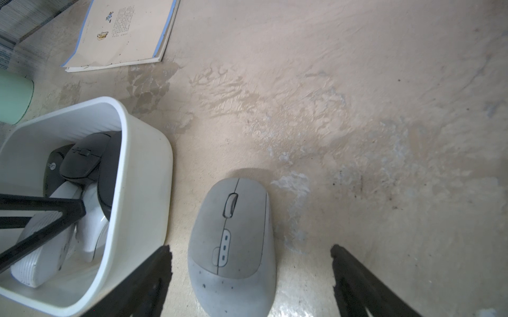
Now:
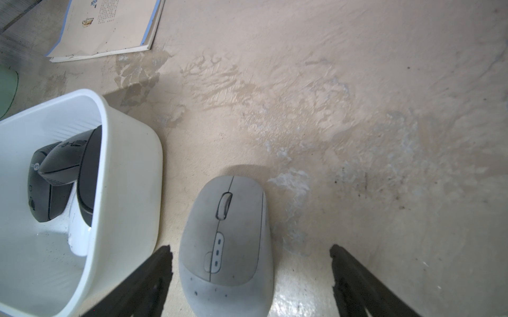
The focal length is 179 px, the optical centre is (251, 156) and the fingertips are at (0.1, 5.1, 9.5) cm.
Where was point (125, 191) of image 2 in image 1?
[139, 192]
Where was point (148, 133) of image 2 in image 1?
[160, 138]
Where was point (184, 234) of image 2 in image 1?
[193, 231]
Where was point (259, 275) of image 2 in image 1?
[263, 269]
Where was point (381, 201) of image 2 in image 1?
[376, 202]
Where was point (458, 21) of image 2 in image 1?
[443, 39]
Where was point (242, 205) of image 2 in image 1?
[247, 205]
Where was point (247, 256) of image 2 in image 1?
[252, 251]
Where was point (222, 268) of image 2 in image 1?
[229, 262]
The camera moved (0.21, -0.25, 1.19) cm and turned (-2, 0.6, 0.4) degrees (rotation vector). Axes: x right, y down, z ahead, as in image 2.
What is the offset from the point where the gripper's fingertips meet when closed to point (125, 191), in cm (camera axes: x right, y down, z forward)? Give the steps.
Match in image 1: (139, 192)
Lens distortion: small
With the camera's turn undone = (139, 192) rotated by (2, -0.6, -0.4) degrees = (137, 187)
Shift in x = 137 - 125 = 12 px
Pixels from centre = 137 - 251 = -114 px
Depth = (focal length * move right - pixels from centre * move ahead) / shift = (179 * 0.21 - (-114) * 1.19) / 12 = (37.59 - (-135.66)) / 12 = 173.25 / 12 = 14.4 cm
Right of the camera ≈ -10.1 cm
Down from the camera ≈ 2.6 cm
From the fingertips = (right, down, depth) - fingertips = (-10.1, 2.6, 14.4) - (0.1, 5.1, 9.5) = (-10.2, -2.5, 4.9) cm
Is that point where the fingertips would close? no
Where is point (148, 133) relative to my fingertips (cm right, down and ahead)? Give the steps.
Match in image 1: (160, 138)
Lens distortion: small
With the camera's turn undone = (160, 138) rotated by (2, -0.6, -0.4) degrees = (157, 132)
Shift in x = 157 - 148 = 9 px, too small to triangulate
Estimated depth ≈ 17.2 cm
Right of the camera = (x - centre x) * depth / focal length = (148 - 251) * 17.2 / 179 = -9.9 cm
Down from the camera = (y - centre y) * depth / focal length = (133 - 156) * 17.2 / 179 = -2.2 cm
From the fingertips = (right, down, depth) - fingertips = (-9.9, -2.2, 17.2) - (0.1, 5.1, 9.5) = (-10.0, -7.3, 7.7) cm
Is that point where the fingertips would close? no
